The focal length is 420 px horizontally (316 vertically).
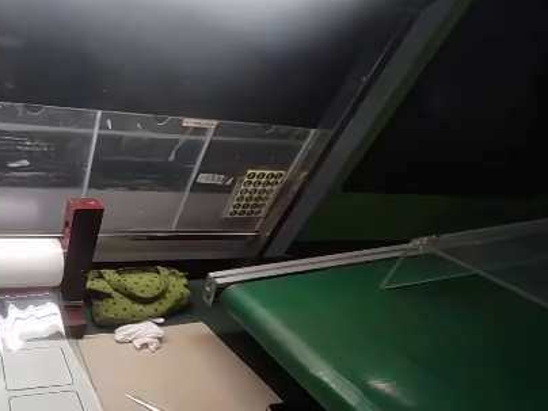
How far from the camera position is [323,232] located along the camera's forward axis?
1406mm

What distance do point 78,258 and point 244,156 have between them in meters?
0.445

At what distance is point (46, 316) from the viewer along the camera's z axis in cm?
61.0

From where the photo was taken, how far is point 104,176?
76.6 cm

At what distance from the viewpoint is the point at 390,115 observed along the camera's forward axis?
47.40 inches

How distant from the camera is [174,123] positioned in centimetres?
80.8

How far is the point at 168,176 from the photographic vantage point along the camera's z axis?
85.9cm

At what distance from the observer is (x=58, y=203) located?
80.3 cm

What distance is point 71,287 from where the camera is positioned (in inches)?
25.98

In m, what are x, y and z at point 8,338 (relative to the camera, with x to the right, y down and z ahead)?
(-0.382, 0.257, 0.530)

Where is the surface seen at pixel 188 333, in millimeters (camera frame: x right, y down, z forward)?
(-146, 334, 837)

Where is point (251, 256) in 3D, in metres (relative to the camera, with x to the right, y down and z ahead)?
(-0.044, 0.156, 1.097)

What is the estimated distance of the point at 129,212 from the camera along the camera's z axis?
2.762 feet

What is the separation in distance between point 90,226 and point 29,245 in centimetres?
11.8
